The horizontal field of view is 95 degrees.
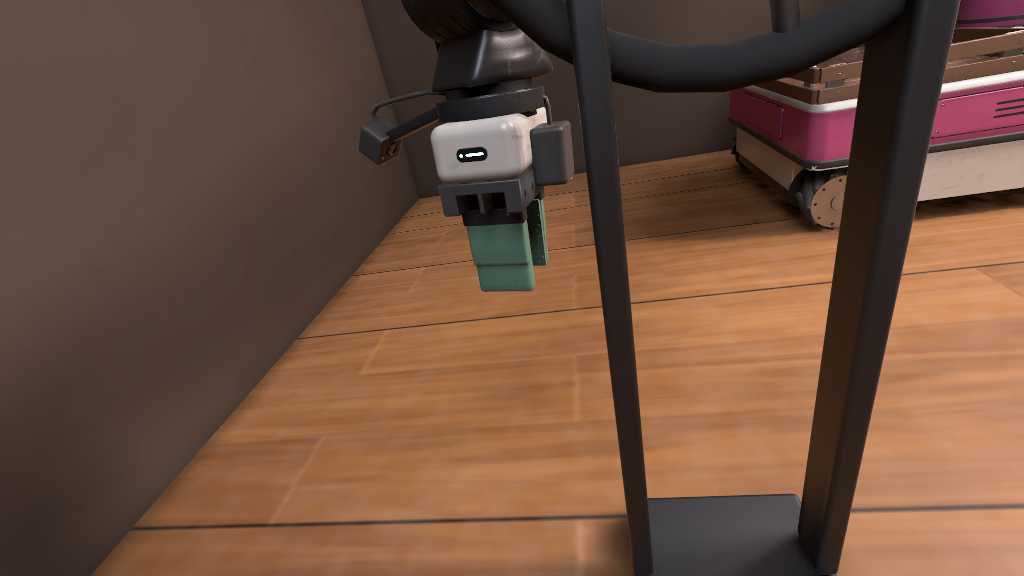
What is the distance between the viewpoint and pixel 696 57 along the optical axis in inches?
8.80

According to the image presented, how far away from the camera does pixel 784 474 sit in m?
0.498

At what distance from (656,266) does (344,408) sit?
63.4cm

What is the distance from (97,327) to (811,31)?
773 millimetres

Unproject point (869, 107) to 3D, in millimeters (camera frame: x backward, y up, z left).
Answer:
(-238, 91, -180)

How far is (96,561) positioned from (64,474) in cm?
11.5

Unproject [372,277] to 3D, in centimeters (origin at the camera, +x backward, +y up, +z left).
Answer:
(-118.0, 2.6, 34.7)

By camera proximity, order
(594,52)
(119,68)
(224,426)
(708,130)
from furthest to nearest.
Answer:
(708,130) → (224,426) → (119,68) → (594,52)

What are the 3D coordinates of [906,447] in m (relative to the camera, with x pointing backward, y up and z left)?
(-0.499, -0.168, -0.416)

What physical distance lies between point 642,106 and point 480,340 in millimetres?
1071

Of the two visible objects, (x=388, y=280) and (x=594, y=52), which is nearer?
(x=594, y=52)

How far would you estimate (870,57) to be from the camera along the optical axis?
0.764 ft

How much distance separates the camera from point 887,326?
269 millimetres

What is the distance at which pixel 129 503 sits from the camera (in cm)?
60.6

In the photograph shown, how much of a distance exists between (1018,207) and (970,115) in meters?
0.232

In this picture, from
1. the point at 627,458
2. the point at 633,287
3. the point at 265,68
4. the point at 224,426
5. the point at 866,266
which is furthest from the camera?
the point at 265,68

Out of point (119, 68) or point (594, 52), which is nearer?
point (594, 52)

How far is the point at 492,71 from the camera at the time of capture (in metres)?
0.269

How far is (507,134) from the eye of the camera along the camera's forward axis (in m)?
0.264

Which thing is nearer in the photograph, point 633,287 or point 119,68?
point 119,68

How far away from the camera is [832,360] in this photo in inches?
12.20

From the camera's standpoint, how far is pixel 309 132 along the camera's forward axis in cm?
110.1

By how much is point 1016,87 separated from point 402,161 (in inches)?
58.55
